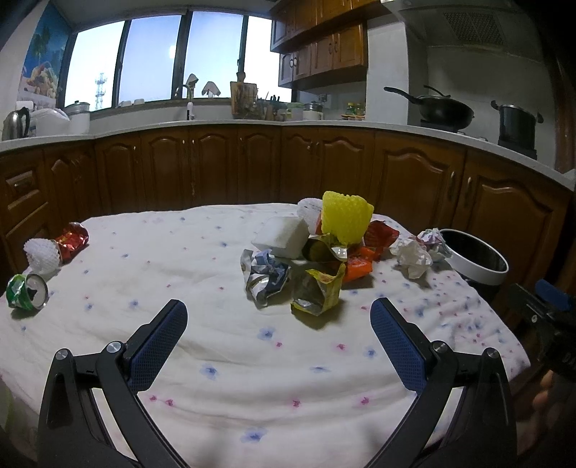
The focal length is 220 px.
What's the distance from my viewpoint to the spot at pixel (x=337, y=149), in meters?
about 1.115 meters
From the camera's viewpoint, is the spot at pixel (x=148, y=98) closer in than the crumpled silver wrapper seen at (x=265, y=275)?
no
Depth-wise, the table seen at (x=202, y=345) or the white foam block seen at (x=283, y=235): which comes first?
the table
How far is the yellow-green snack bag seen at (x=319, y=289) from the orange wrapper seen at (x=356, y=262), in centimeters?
about 9.4 centimeters
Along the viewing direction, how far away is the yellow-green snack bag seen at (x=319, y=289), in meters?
about 0.230 meters
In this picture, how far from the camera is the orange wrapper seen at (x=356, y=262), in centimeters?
about 29.4 centimeters
